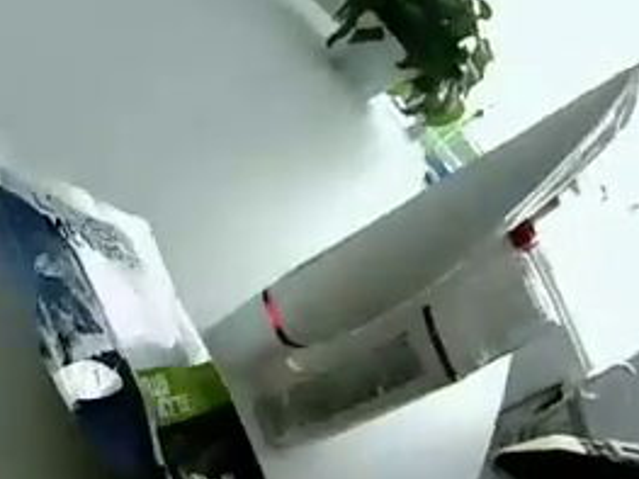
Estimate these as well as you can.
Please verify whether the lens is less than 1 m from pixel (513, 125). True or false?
false
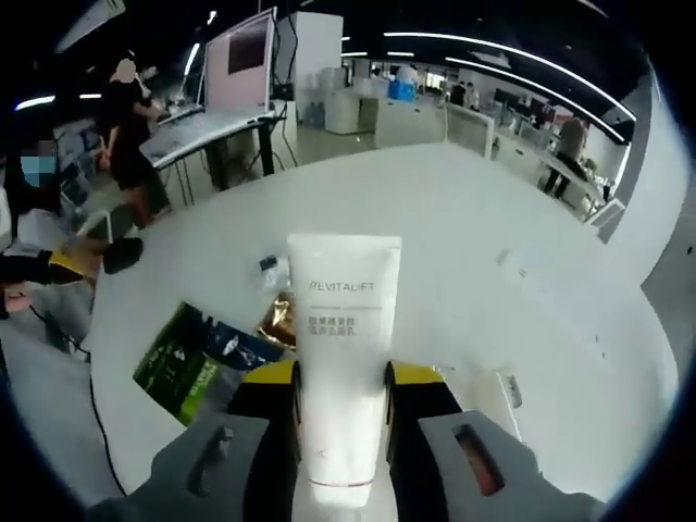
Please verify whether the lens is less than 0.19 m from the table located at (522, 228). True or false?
false
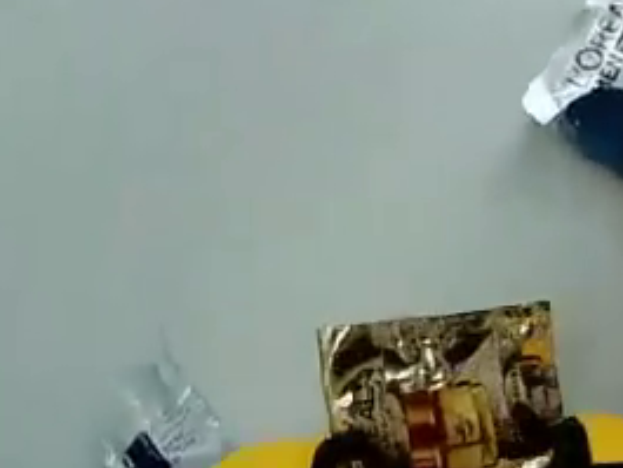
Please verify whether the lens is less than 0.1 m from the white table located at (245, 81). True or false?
false
